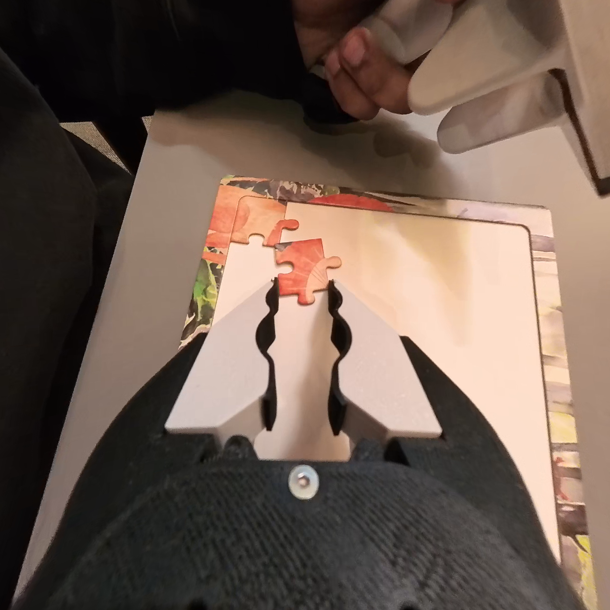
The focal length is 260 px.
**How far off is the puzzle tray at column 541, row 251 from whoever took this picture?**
15.9cm

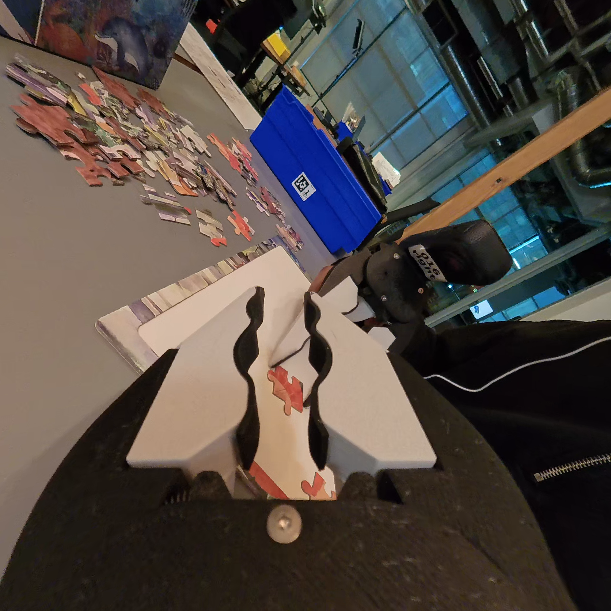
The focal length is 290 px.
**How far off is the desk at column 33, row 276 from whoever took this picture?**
13.1cm

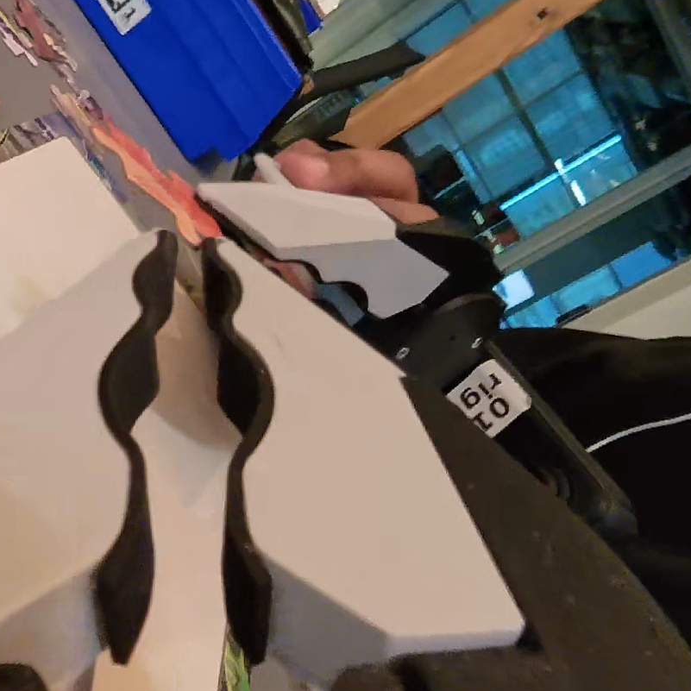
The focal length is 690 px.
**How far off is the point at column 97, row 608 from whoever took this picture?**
6.7cm

